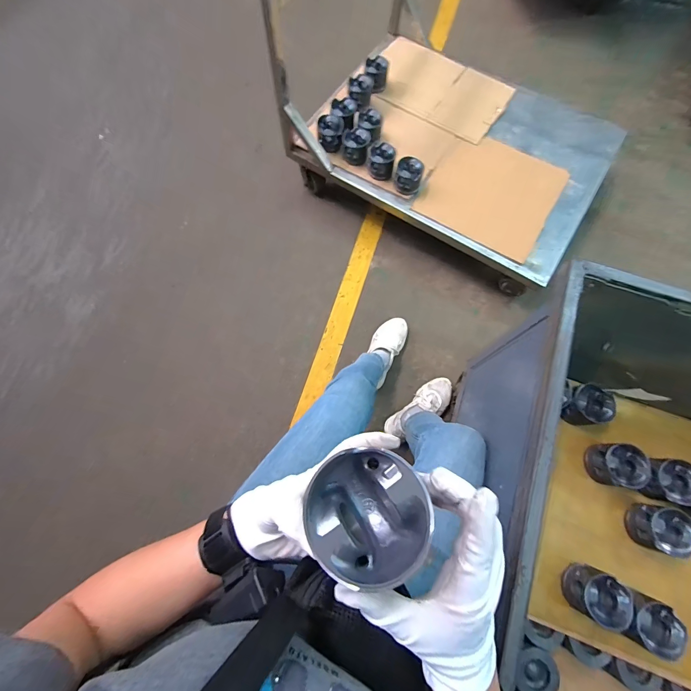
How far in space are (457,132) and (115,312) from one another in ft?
4.545

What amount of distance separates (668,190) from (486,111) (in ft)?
2.876

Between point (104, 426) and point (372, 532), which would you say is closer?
point (372, 532)

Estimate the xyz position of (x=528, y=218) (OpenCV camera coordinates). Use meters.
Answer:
(0.567, -0.393, 1.038)

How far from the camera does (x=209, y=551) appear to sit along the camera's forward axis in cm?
30.5

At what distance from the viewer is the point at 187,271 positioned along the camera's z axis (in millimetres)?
1198

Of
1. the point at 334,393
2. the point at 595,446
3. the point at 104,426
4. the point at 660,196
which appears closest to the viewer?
the point at 334,393

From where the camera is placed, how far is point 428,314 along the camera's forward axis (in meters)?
1.138

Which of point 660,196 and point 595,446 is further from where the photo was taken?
point 660,196

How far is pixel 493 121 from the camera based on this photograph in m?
1.201

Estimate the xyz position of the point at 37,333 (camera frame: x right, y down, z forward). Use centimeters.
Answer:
(-106.5, -4.3, 115.8)

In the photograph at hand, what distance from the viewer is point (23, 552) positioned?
929 mm

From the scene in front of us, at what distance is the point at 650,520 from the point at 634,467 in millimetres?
99

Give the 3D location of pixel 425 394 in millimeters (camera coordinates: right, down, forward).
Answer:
(244, 148, 1017)

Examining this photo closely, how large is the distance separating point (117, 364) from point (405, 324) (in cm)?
103.3

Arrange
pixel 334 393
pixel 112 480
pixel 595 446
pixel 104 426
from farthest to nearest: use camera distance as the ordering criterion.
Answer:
pixel 104 426
pixel 112 480
pixel 595 446
pixel 334 393

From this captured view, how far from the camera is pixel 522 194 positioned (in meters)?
1.070

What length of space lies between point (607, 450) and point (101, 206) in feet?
5.937

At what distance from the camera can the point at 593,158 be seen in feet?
3.697

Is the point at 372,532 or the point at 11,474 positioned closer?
the point at 372,532

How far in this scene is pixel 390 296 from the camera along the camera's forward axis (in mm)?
1095

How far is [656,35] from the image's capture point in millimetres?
1772

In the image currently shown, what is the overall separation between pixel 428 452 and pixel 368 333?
1.908 ft
